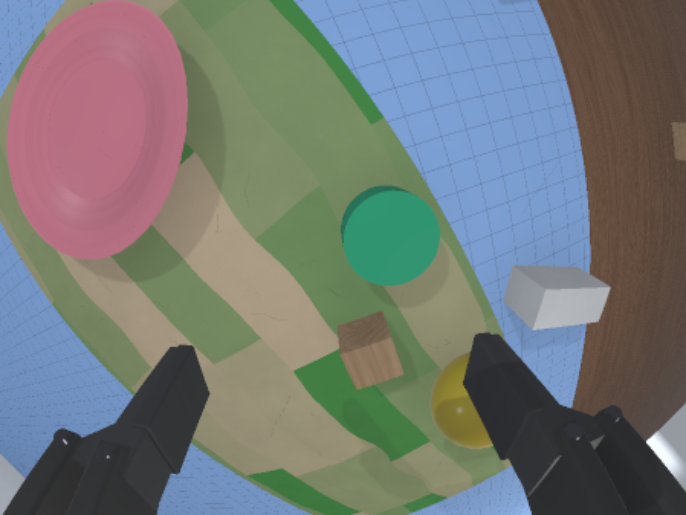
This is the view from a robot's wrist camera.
[request] I wonder if the block @ 555,295 is further away from the camera than point 237,37.
[A] No [B] Yes
[reply] B
[request] From where this photo was taken, how far away is the cube @ 368,350?
[A] 3.7cm [B] 7.6cm [C] 15.9cm [D] 33.2cm
[reply] C
[request] What depth does the camera see the cap @ 390,236 at?
[A] 14.6cm [B] 6.9cm
[reply] A
[request] From where this photo was taken, how far away is the plate @ 98,129?
[A] 7.1cm [B] 23.9cm [C] 3.9cm [D] 13.0cm
[reply] D
[request] What's the z-distance of point 489,236 from the camera?
[A] 33.4cm [B] 17.3cm
[reply] B
[request] In this picture, how far from the camera is point 194,133?
[A] 9.9cm [B] 20.5cm [C] 14.2cm [D] 6.9cm
[reply] C
[request] How far away from the viewer does point 561,317 sit?
[A] 33.8cm [B] 15.4cm [C] 7.1cm
[reply] B
[request] Next: depth of point 625,315 minus depth of point 359,419.
[A] 198.7cm [B] 672.5cm [C] 365.6cm [D] 108.0cm
[reply] D
